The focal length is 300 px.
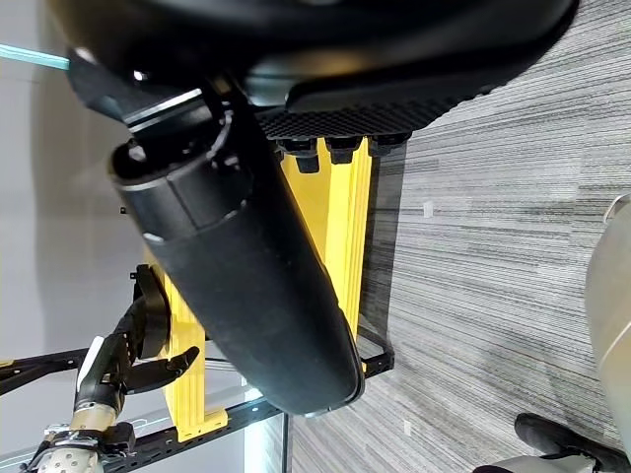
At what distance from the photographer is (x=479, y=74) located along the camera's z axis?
61 mm

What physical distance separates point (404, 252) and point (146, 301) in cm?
63.8

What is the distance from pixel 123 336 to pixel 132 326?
0.135 ft

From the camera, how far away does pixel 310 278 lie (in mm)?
94

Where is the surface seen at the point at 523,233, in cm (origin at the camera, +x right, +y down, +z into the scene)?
(42.6, -2.3, 61.3)

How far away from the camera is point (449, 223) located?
28.97 inches

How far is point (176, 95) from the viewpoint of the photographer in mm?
56

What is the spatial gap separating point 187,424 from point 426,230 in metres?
0.70

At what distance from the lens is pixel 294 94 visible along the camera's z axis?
63 mm

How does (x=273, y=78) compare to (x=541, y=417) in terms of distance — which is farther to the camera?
(x=541, y=417)

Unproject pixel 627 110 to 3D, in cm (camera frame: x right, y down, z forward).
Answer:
(51.7, -22.1, 48.5)

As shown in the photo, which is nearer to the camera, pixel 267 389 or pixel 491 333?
pixel 267 389

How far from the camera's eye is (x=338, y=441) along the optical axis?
1074mm

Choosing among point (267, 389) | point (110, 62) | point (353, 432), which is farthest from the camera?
point (353, 432)

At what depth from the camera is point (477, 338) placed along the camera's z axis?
69.1cm

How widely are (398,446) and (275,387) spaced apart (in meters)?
0.97

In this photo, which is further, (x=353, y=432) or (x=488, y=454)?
(x=353, y=432)

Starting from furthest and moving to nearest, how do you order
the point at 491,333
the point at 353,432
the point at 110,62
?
1. the point at 353,432
2. the point at 491,333
3. the point at 110,62

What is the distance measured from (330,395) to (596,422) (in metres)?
0.69

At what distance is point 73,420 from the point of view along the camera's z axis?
35.9 centimetres

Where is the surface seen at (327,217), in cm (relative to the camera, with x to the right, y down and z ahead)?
(3.3, -7.1, 76.9)

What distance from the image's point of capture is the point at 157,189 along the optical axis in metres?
0.06

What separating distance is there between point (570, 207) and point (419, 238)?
0.32 meters
